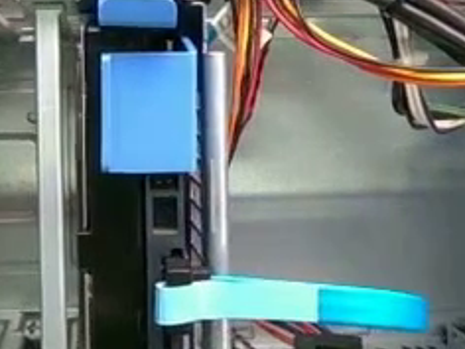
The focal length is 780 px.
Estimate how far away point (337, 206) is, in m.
0.330
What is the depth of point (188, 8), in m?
0.179
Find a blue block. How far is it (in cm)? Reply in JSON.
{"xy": [148, 95], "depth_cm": 16.8}
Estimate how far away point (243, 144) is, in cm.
32.6
